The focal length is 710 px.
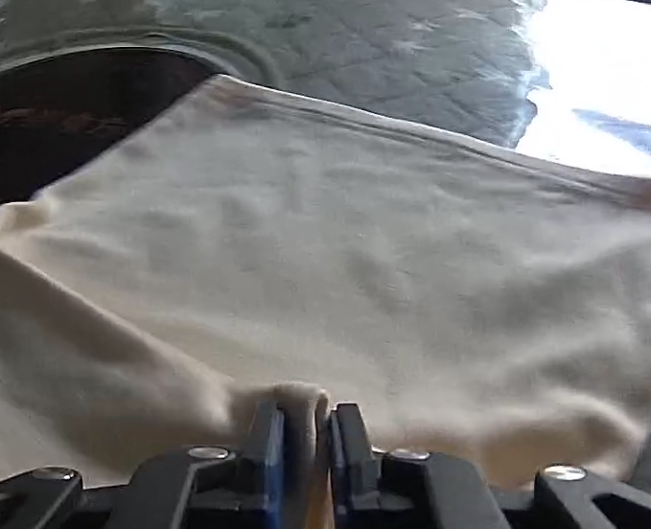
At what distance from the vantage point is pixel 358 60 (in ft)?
1.48

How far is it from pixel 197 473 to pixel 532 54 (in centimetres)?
42.8

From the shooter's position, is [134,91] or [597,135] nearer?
[597,135]

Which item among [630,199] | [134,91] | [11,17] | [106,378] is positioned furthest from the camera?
[11,17]

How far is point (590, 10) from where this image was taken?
53.3cm

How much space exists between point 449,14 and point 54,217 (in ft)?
1.14

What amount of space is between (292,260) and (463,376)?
8.8cm

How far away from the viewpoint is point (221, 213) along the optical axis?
311mm

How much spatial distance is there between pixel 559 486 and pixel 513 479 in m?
0.11

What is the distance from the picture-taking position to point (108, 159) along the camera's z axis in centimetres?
35.7

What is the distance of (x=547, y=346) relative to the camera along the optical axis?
237mm

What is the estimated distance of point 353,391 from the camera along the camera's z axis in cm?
22.4

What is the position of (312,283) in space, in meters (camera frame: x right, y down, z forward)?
(-0.005, 0.007, 0.271)

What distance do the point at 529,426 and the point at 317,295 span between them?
9.6 centimetres

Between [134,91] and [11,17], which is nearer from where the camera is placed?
[134,91]

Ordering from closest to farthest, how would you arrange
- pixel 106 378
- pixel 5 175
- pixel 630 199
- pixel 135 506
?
1. pixel 135 506
2. pixel 106 378
3. pixel 630 199
4. pixel 5 175

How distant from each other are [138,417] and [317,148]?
20.8 cm

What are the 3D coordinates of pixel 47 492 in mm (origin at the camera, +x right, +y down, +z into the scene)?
(-34, 29, 81)

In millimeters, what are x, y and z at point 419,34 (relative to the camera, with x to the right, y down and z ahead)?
(67, -163, 486)

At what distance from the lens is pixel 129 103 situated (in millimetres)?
421

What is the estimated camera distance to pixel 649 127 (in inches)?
14.51

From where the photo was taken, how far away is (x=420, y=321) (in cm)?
25.1

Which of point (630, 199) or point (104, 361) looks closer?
point (104, 361)
